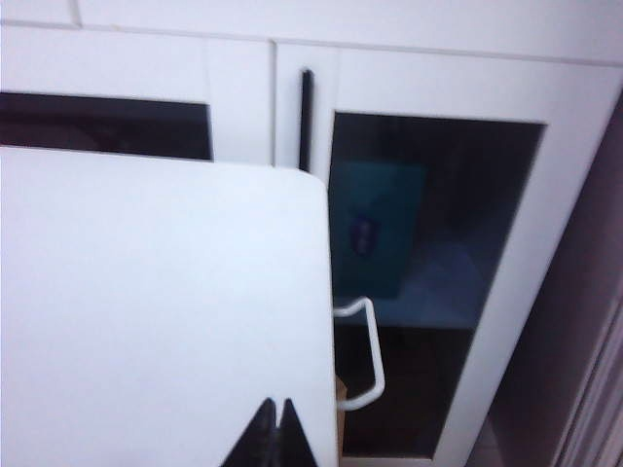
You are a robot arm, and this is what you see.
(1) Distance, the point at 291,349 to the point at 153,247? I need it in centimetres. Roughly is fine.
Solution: 15 centimetres
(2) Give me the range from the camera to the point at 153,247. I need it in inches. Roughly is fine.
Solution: 13 inches
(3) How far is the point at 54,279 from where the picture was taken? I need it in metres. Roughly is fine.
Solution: 0.29 metres
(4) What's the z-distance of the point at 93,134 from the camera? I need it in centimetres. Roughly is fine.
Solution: 52 centimetres
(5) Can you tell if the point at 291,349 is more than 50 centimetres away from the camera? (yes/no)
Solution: no
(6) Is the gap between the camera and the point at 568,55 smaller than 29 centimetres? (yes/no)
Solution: no
